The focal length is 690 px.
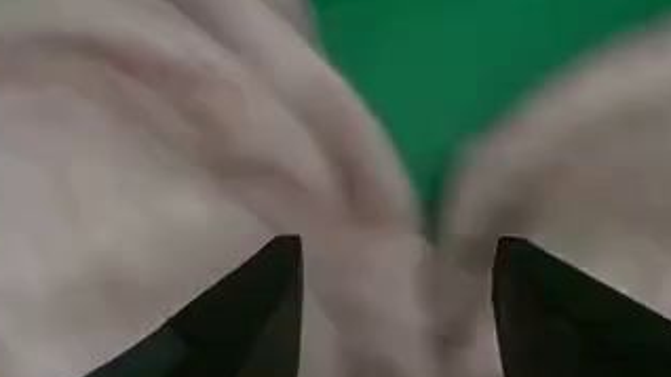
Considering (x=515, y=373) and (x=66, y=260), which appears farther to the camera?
(x=66, y=260)

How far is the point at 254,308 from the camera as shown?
0.256ft

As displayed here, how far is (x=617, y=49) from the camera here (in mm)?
286

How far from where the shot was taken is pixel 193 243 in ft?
0.68

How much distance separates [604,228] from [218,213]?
0.13m

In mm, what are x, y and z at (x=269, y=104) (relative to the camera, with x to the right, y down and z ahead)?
(-23, -29, 230)

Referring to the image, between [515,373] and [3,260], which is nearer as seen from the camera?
[515,373]

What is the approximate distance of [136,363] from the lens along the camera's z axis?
0.07 metres

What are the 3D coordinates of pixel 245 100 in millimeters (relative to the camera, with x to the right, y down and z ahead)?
(-30, -30, 229)

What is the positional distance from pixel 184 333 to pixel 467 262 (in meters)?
0.18

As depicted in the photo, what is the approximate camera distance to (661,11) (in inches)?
12.51

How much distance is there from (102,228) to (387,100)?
12.4cm

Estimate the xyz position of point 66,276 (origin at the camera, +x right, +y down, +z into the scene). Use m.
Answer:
(-0.080, 0.026, 0.203)

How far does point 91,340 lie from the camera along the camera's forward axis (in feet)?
0.66

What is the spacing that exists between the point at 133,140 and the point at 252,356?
0.16m

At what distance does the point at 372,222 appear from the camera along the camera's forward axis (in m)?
0.23

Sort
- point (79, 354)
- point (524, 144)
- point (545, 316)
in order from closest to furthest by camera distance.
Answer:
point (545, 316) < point (79, 354) < point (524, 144)

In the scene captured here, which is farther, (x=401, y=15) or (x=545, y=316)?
(x=401, y=15)

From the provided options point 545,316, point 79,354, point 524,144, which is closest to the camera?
point 545,316

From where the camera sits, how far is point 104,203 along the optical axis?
0.677 feet

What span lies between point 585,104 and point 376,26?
89 millimetres

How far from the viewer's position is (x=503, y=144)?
0.27 metres

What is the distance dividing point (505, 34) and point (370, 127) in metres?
0.10
